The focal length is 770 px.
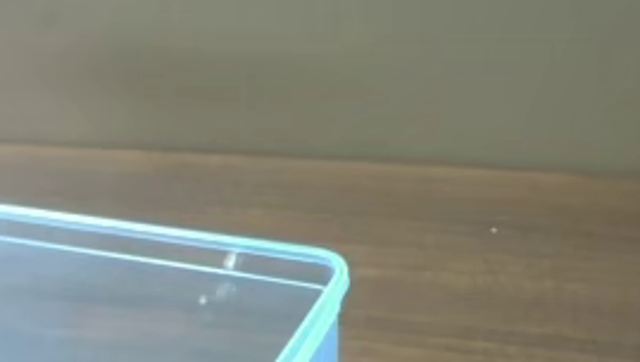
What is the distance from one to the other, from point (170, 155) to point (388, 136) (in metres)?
0.197

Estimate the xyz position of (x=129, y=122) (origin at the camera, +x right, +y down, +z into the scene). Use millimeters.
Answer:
(-165, -52, 718)

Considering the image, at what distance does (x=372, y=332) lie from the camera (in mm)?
442

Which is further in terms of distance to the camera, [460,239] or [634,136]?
[634,136]

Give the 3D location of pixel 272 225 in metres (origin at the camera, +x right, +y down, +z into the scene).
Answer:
(-0.032, 0.032, 0.570)

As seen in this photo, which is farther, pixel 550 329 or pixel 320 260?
pixel 550 329

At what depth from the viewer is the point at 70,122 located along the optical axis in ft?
2.424

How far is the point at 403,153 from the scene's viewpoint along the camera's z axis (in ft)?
2.121

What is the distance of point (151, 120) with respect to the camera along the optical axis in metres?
0.710

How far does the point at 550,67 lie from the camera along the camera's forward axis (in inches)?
22.58

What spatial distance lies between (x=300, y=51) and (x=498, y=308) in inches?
11.21

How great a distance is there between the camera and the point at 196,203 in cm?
61.4

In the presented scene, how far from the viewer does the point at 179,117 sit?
0.699 m

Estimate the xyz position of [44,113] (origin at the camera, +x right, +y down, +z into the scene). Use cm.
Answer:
(-24.5, -6.1, 74.3)

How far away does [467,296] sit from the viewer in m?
0.465

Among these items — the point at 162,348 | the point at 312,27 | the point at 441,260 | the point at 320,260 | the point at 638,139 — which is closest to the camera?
the point at 320,260

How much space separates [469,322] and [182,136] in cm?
35.9

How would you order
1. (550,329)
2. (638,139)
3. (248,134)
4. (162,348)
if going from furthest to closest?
(248,134) > (638,139) > (550,329) > (162,348)

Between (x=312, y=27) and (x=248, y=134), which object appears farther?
(x=248, y=134)

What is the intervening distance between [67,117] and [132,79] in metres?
0.082

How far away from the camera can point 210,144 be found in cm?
70.1

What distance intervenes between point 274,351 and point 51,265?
0.119 meters

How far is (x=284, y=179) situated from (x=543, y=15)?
24.4 centimetres
